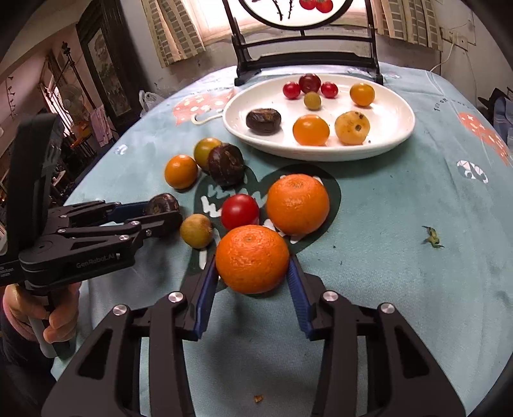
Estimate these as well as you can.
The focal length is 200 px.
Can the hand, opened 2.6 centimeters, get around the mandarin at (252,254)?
nope
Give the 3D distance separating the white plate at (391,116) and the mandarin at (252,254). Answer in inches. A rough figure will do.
around 10 inches
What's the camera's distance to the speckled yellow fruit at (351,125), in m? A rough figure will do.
around 0.16 meters
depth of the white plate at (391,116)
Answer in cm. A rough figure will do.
around 20 centimeters
